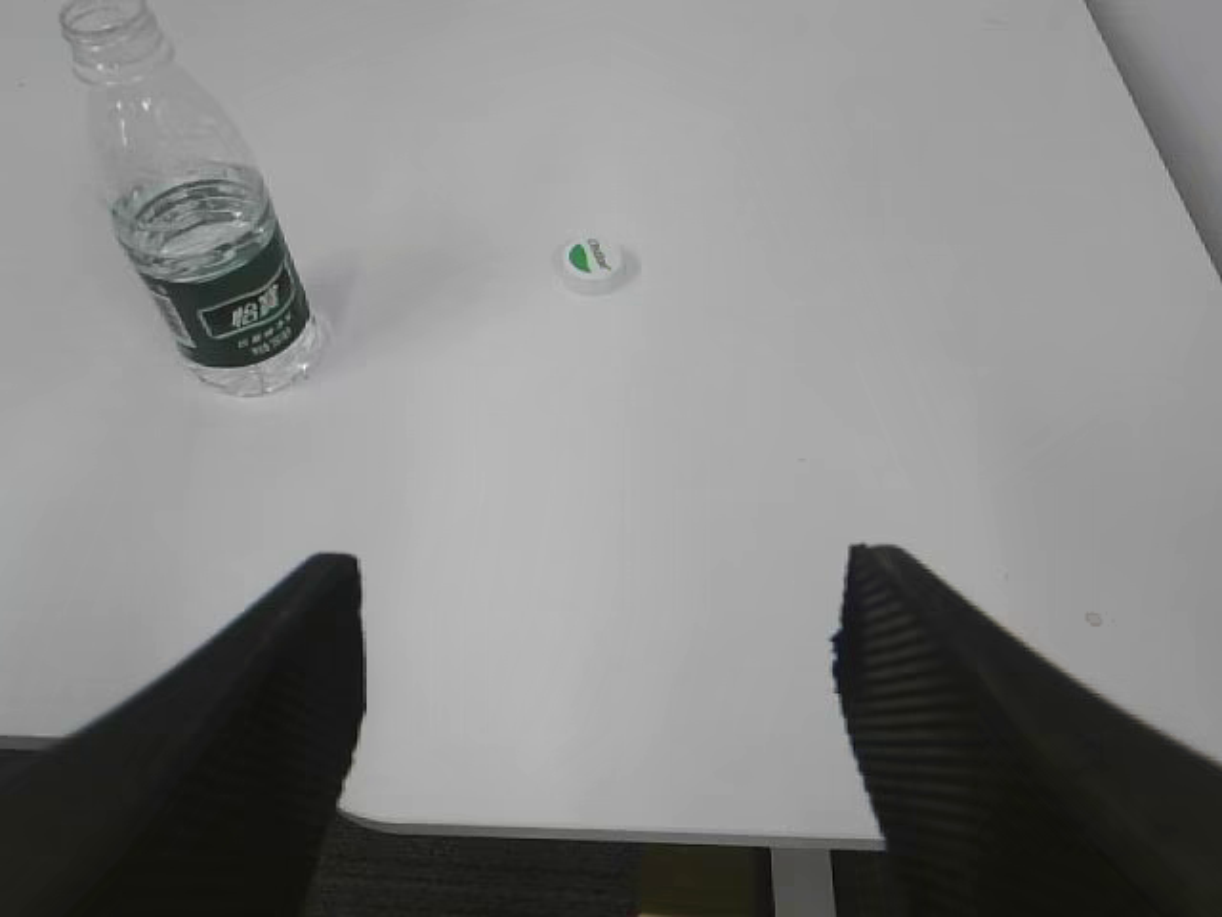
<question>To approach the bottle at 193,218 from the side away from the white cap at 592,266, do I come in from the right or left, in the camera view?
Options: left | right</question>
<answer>left</answer>
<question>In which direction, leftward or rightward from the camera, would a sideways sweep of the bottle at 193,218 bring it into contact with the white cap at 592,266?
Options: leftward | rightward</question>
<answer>rightward</answer>
